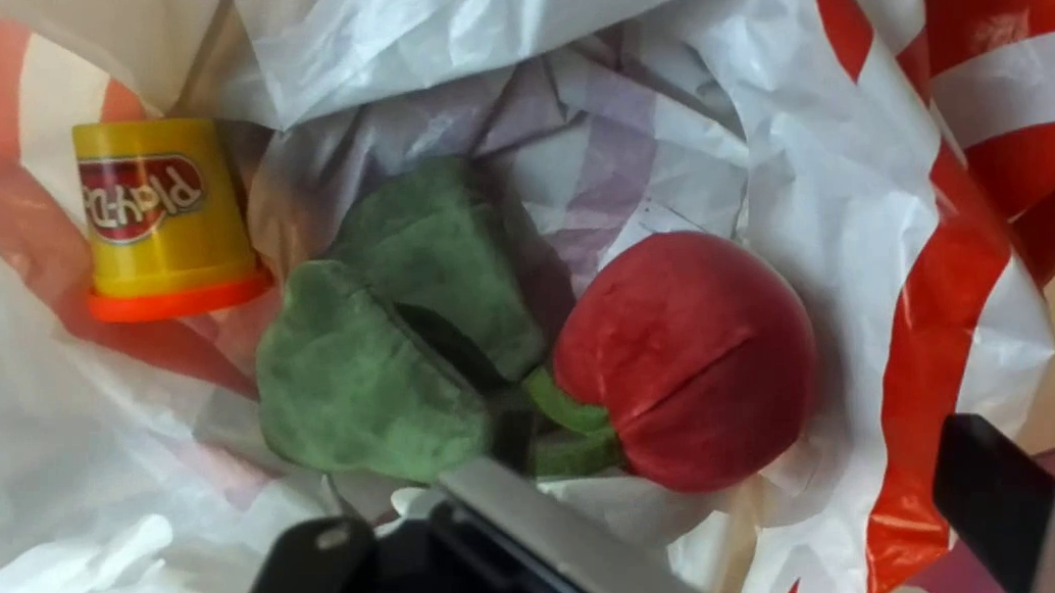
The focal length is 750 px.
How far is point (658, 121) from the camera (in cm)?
22.7
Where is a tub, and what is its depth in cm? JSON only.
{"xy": [167, 217], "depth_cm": 21.6}
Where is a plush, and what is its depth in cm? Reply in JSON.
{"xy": [698, 361], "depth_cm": 20.5}
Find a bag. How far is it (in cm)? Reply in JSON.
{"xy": [859, 217], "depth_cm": 21.1}
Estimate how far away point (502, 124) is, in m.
0.23
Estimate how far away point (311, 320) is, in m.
0.22
